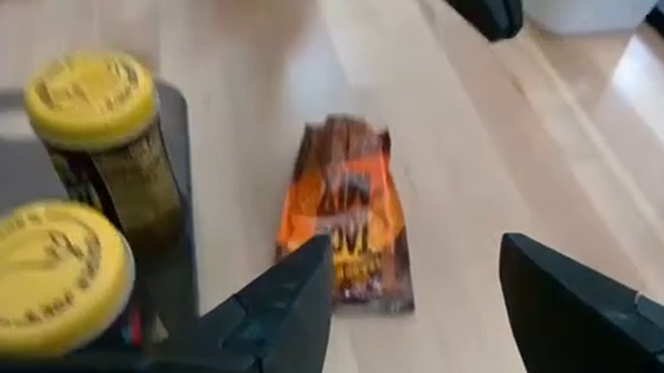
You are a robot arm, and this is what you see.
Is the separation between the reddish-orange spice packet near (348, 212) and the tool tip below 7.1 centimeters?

No

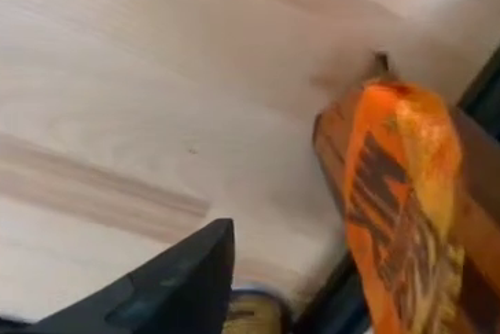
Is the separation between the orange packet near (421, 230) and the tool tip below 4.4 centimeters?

Yes

